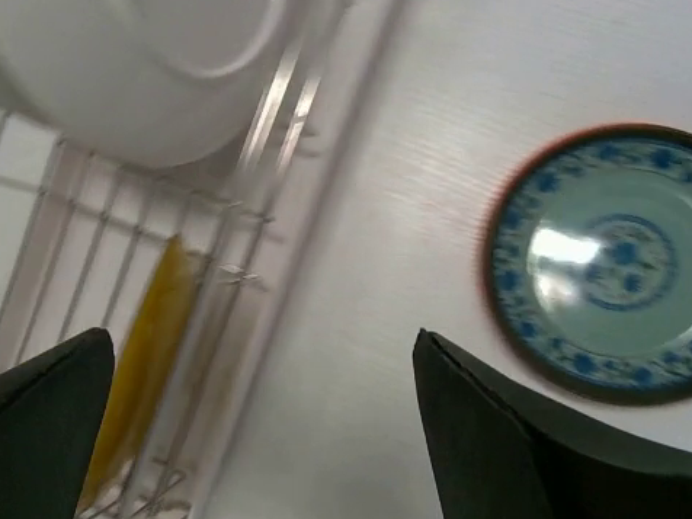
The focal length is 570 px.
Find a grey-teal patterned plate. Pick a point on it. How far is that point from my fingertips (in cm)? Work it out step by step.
Where the fingertips would meet: at (262, 341), depth: about 14.9 cm
Grey-teal patterned plate: at (620, 262), depth: about 31.2 cm
Ahead = object depth - fingertip depth = 31.2 - 14.9 = 16.3 cm
Right of the fingertips: about 19.0 cm
Down from the fingertips: about -2.5 cm
Total distance = sqrt(ahead^2 + right^2 + down^2) = sqrt(16.3^2 + 19.0^2 + (-2.5)^2) = 25.2 cm
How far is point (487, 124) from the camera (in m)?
0.345
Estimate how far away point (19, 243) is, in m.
0.434
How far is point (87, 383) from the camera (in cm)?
13.0
